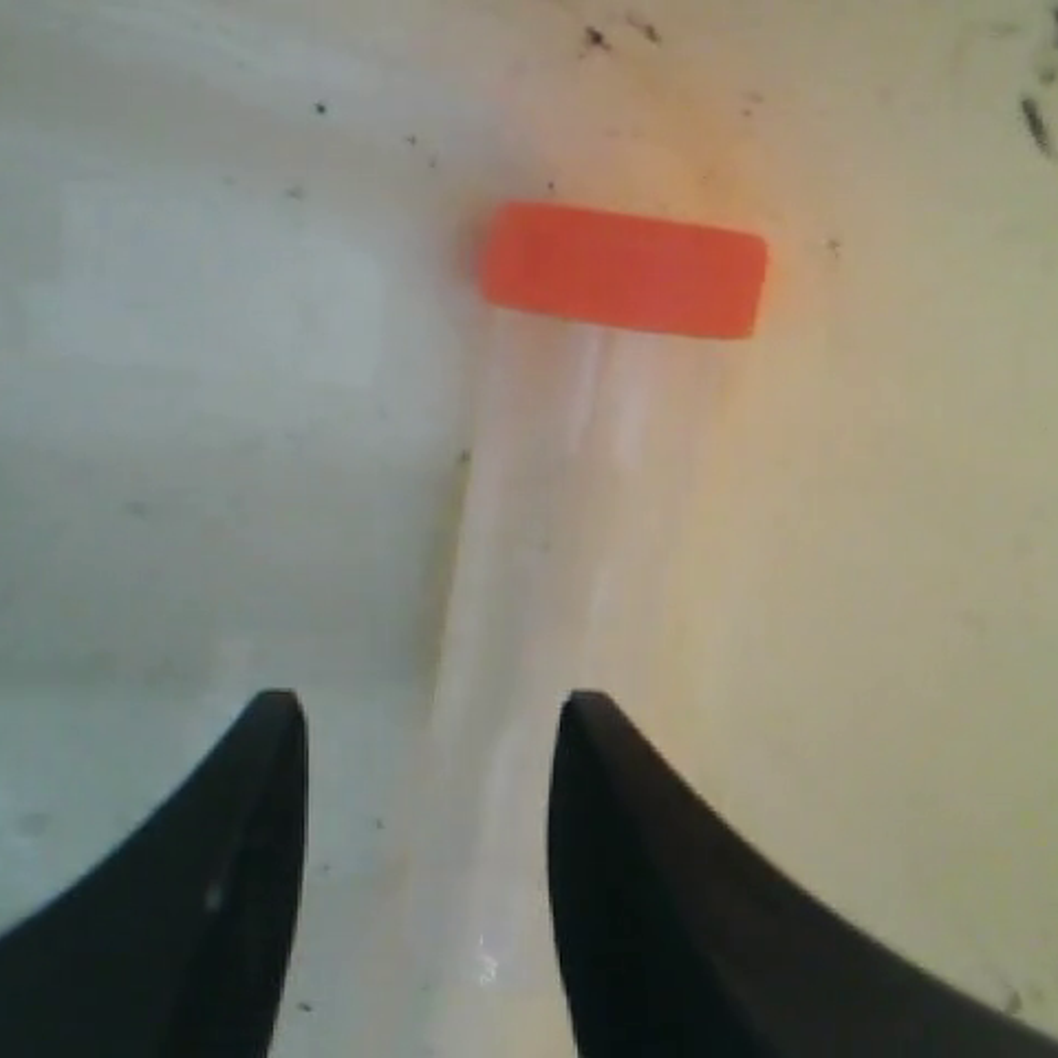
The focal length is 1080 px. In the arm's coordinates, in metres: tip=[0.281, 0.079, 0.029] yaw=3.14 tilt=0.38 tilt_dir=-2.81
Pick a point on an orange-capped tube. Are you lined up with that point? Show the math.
Orange-capped tube: at (514, 554)
Spot straight below the gripper: (353, 664)
Gap right in the picture ≈ 0.024 m
Gap up in the picture ≈ 0.014 m
Picture right, in the arm's axes = (cos(yaw), sin(yaw)) = (cos(3.14), sin(3.14)) = (-1.000, 0.002)
Picture up, in the arm's axes = (-sin(yaw), cos(yaw)) = (-0.002, -1.000)
Move = gap right × picture right + gap up × picture up = 0.024 × (-1.000, 0.002) + 0.014 × (-0.002, -1.000) = (-0.024, -0.014) m
Goal = tip + move = (0.281, 0.079) + (-0.024, -0.014) = (0.257, 0.065) m
Length of the move = √((-0.024)² + (-0.014)²) = 0.028 m
Lined up (within 0.02 m)? 0.028 ≥ 0.02, so no
